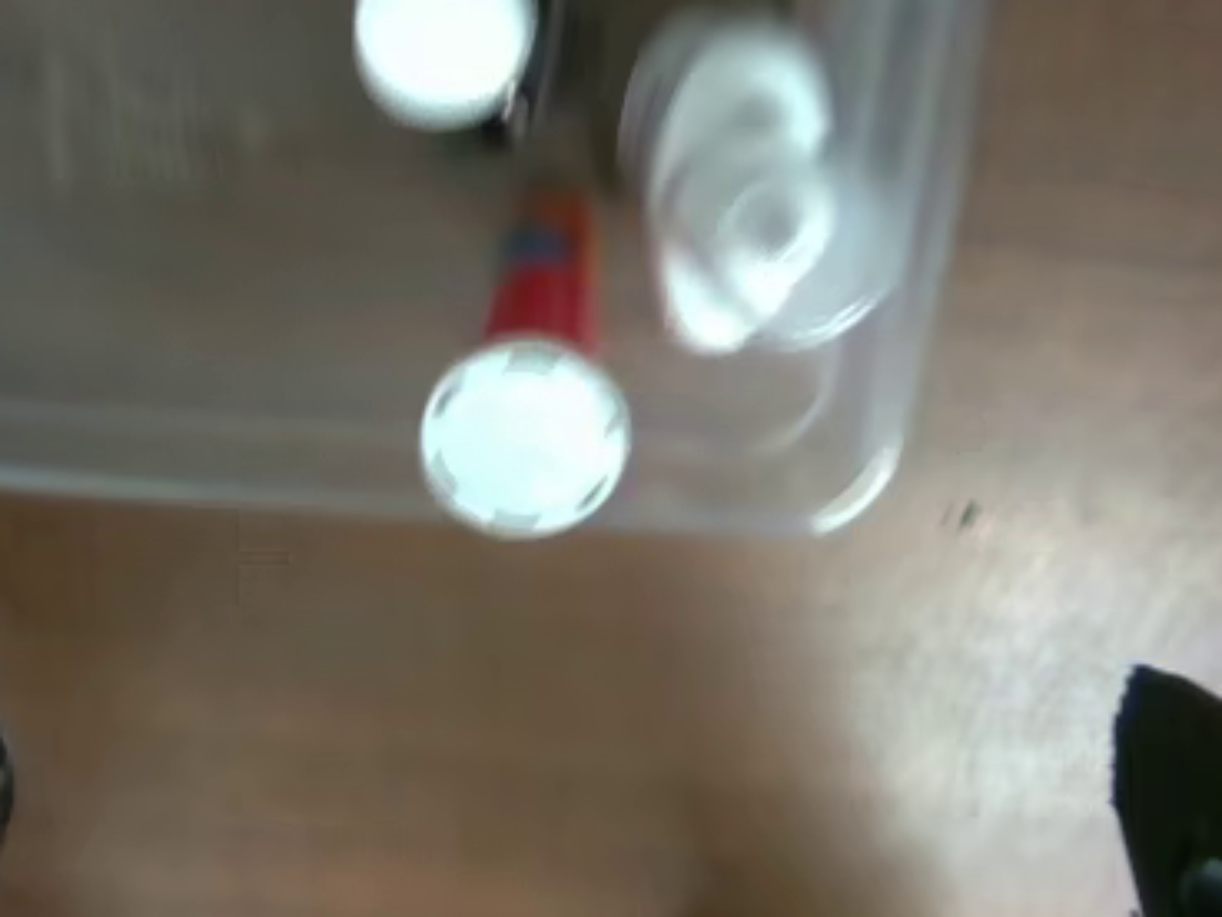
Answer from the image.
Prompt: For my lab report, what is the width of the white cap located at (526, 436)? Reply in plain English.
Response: The white cap located at (526, 436) is roughly 3.4cm across.

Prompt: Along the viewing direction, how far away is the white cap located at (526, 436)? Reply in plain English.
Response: The white cap located at (526, 436) lies at roughly 17.7cm from the camera.

